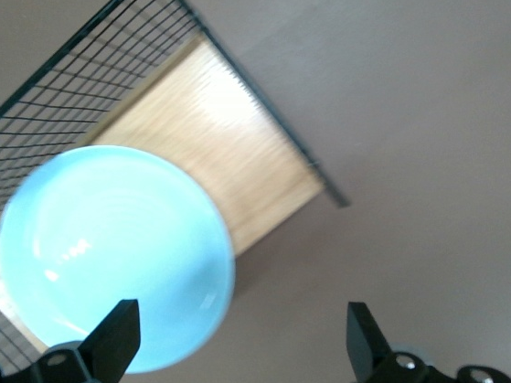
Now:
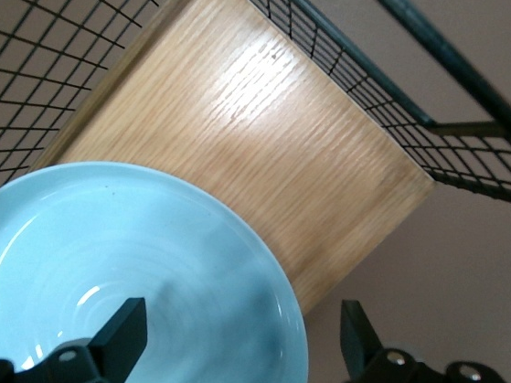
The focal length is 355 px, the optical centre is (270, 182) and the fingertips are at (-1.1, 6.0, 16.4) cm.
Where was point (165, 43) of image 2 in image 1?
[169, 79]
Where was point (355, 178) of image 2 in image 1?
[274, 176]
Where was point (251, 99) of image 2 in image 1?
[218, 120]
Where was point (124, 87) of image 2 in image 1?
[141, 102]
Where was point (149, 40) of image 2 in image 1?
[160, 76]
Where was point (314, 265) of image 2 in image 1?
[247, 225]
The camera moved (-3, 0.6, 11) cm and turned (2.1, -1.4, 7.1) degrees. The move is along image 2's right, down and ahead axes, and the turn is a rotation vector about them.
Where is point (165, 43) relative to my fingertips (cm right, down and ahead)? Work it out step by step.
Same point in image 1: (169, 79)
Lens distortion: small
Corrected for the turn = (169, 79) rotated by (-2.1, 1.4, -7.1) degrees = (168, 106)
Shift in y = 106 − 43 = 63 px
Pixels from centre = 106 − 182 = -76 px
Depth = (focal length × move down − pixels from centre × move ahead) / shift = (355 × 0.6 − (-76) × 11) / 63 = (213 − (-836)) / 63 = 1049 / 63 = 16.7 cm
Right of the camera = (x − centre x) × depth / focal length = (165 − 270) × 16.7 / 355 = -4.9 cm
Down from the camera = (y − centre y) × depth / focal length = (43 − 182) × 16.7 / 355 = -6.5 cm
Offset = (right, down, depth) − fingertips = (-4.9, -6.5, 16.7) − (-1.1, 6.0, 16.4) = (-3.8, -12.5, 0.3) cm
Would the fingertips close on that exact spot? no
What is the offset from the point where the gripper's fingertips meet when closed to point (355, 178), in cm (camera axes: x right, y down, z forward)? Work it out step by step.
Same point in image 1: (274, 176)
Lens distortion: small
Corrected for the turn = (274, 176) rotated by (-2.1, 1.4, -7.1) degrees = (283, 188)
Shift in x = 283 − 355 = -72 px
Pixels from centre = 283 − 270 = 13 px
Depth = (focal length × move right − pixels from centre × move ahead) / shift = (355 × (-3) − 13 × 11) / (-72) = (-1065 − 143) / (-72) = -1208 / (-72) = 16.8 cm
Right of the camera = (x − centre x) × depth / focal length = (355 − 270) × 16.8 / 355 = 4.0 cm
Down from the camera = (y − centre y) × depth / focal length = (178 − 182) × 16.8 / 355 = -0.2 cm
Offset = (right, down, depth) − fingertips = (4.0, -0.2, 16.8) − (-1.1, 6.0, 16.4) = (5.1, -6.2, 0.4) cm
Would the fingertips close on that exact spot? no
